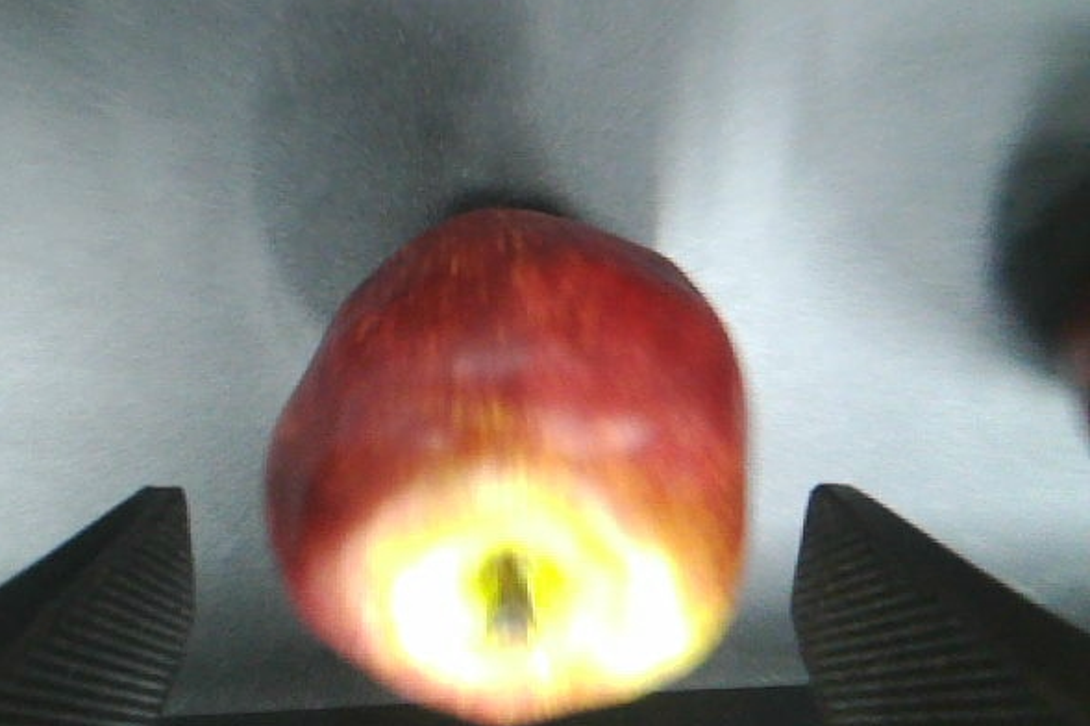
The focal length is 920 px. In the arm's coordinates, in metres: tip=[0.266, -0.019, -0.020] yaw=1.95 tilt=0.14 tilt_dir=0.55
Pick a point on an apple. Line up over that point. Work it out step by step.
Apple: at (507, 452)
Spot straight below the gripper: (490, 560)
Offset right in the image ~ 0.002 m
Offset up in the image ~ 0.018 m
Image right, in the arm's axes = (cos(yaw), sin(yaw)) = (cos(1.95), sin(1.95)) = (-0.370, 0.929)
Image up, in the arm's axes = (-sin(yaw), cos(yaw)) = (-0.929, -0.370)
Move = offset right * image right + offset up * image up = 0.002 * (-0.370, 0.929) + 0.018 * (-0.929, -0.370) = (-0.017, -0.005) m
New position = tip + move = (0.266, -0.019) + (-0.017, -0.005) = (0.249, -0.024) m
Distance to move = sqrt((-0.017)**2 + (-0.005)**2) = 0.018 m
Already lined up (within 0.02 m)? 0.018 < 0.02, so yes
